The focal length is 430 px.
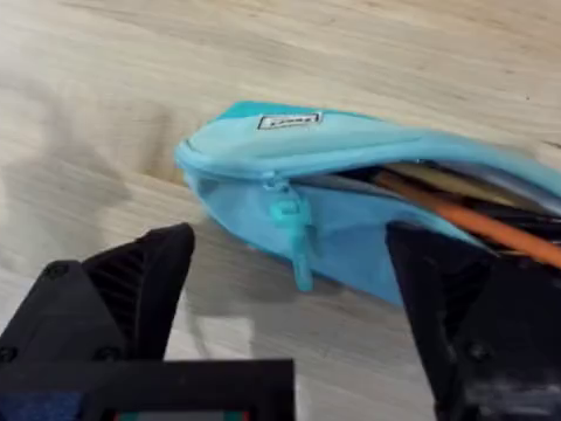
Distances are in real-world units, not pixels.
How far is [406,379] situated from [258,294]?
10.6cm

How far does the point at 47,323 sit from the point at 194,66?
0.602ft

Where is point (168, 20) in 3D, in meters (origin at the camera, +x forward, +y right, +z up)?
(0.276, -0.072, 0.123)

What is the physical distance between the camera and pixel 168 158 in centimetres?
27.9

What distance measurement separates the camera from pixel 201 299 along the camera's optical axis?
0.280 meters

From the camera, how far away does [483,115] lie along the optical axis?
255mm

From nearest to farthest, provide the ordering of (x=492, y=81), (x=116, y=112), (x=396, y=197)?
(x=396, y=197) → (x=492, y=81) → (x=116, y=112)

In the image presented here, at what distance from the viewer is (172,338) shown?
28.3cm

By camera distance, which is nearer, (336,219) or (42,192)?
(336,219)

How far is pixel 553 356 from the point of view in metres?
0.106

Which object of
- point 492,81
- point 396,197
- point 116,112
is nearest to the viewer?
point 396,197

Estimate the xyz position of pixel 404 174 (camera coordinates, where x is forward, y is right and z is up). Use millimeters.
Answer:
(219, 64, 18)

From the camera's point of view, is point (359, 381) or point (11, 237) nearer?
point (359, 381)

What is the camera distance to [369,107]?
10.35 inches

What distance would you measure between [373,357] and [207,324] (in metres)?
0.108

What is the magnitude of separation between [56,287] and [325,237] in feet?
0.404

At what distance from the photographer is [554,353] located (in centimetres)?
10.7

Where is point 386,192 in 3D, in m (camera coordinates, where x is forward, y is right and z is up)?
(0.212, 0.053, 0.009)

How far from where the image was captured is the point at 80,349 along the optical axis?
0.143m

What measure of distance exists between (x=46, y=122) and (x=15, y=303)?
0.411ft

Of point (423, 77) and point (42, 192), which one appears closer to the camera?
point (423, 77)

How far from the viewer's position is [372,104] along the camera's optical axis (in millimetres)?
263

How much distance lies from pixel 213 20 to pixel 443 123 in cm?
15.9
